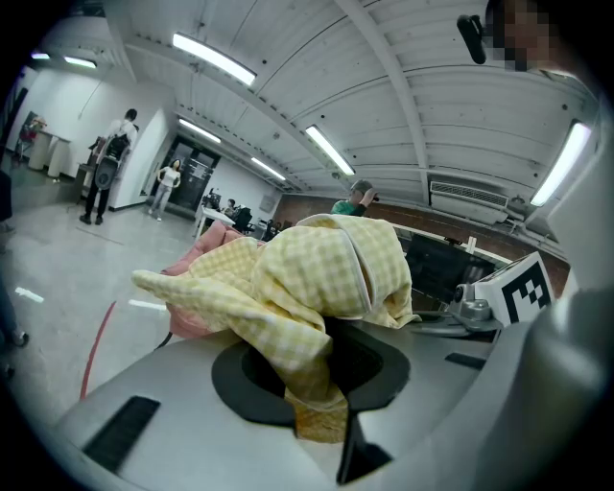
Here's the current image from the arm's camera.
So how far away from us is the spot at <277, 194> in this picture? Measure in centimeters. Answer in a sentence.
The spot at <277, 194> sits 560.6 cm from the camera.
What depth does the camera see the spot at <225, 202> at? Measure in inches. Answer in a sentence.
The spot at <225, 202> sits 178.3 in from the camera.
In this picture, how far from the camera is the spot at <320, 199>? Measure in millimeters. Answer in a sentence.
The spot at <320, 199> lies at roughly 4460 mm from the camera.
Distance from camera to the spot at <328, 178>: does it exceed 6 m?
No
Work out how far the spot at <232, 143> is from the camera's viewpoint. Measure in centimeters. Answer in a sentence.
The z-distance from the camera to the spot at <232, 143> is 331.4 cm.
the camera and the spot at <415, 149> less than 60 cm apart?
No
